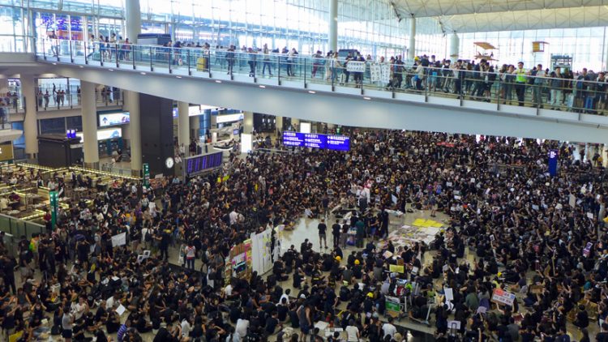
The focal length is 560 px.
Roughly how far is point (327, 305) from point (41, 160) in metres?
23.2

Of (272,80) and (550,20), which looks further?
(550,20)

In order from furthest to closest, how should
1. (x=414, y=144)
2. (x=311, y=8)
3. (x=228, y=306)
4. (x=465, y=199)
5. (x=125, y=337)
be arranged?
(x=311, y=8)
(x=414, y=144)
(x=465, y=199)
(x=228, y=306)
(x=125, y=337)

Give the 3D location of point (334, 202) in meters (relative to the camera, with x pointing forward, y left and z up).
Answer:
(23.72, -1.29, -1.32)

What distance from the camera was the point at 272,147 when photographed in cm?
3803

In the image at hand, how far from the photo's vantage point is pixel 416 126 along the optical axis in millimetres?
17531

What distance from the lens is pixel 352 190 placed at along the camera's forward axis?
943 inches

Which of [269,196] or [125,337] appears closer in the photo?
[125,337]

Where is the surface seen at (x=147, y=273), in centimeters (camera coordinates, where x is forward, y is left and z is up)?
(1479, 415, -271)

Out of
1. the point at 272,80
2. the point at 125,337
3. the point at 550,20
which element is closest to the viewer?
the point at 125,337

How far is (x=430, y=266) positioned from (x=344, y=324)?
4.40 metres

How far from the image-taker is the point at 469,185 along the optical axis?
24.4 metres

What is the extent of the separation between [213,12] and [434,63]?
2154cm

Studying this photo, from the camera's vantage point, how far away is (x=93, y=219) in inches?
749

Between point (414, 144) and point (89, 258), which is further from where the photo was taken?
point (414, 144)

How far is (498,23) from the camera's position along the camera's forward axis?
55.8m

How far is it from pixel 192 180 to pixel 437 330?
53.4 ft

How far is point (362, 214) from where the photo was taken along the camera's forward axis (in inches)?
813

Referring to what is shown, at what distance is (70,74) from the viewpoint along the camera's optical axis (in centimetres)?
2647

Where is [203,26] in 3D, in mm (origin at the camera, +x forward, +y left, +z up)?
(35031, 6319, 9060)

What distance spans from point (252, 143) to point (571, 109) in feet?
72.3

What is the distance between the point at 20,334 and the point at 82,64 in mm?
15635

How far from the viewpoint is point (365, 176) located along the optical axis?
26.0 metres
